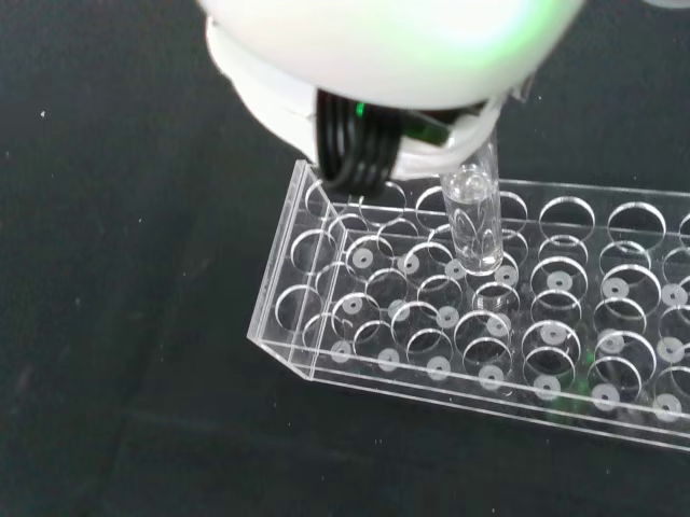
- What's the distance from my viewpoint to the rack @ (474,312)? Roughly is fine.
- ~0.31 meters
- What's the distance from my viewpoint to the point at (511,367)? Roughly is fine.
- ~0.30 meters
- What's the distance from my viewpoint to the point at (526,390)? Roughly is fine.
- ~0.29 meters
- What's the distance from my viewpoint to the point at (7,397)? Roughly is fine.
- ~0.36 meters
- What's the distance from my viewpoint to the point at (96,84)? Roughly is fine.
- ~0.43 meters
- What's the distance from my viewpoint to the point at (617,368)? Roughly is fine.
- ~0.29 meters
